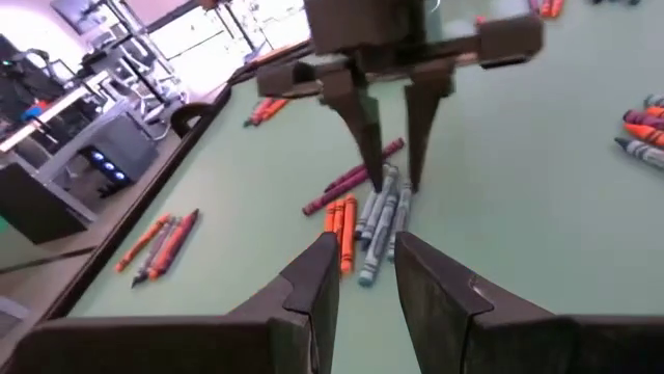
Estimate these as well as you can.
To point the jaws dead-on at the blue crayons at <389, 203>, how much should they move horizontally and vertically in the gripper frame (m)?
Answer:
right 0.035, down 0.051
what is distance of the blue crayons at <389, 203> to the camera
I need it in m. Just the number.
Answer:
0.283
